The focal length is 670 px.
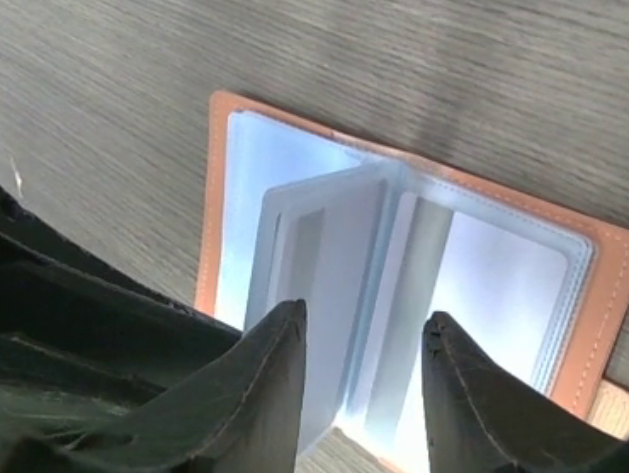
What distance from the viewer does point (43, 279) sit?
0.571 ft

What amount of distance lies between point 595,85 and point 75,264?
141 mm

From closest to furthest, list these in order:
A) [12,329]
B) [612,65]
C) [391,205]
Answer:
[612,65], [12,329], [391,205]

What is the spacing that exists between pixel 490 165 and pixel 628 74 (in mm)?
44

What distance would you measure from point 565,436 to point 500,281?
10.9 centimetres

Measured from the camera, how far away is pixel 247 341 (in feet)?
0.400

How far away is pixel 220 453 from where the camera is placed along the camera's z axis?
70 mm

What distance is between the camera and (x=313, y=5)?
218mm

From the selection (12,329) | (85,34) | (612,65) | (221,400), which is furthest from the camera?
(85,34)

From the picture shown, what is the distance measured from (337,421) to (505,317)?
0.083 m

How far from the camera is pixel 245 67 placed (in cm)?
24.4

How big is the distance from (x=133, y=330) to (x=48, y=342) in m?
0.024

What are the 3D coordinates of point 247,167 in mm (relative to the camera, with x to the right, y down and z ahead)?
(-23, -24, 239)

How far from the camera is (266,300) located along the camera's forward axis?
185 millimetres

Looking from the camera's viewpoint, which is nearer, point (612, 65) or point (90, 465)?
point (90, 465)

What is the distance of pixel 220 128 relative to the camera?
0.821 feet

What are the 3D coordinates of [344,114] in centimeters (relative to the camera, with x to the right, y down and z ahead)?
(1.0, -3.9, 21.7)

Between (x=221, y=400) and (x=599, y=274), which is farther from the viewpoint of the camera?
(x=599, y=274)

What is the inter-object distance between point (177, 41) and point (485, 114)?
138 mm

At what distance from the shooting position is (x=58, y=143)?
34.1 cm

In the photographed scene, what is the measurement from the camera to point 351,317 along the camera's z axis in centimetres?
21.7

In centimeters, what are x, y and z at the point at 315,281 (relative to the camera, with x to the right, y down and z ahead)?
(0.1, 1.3, 19.8)
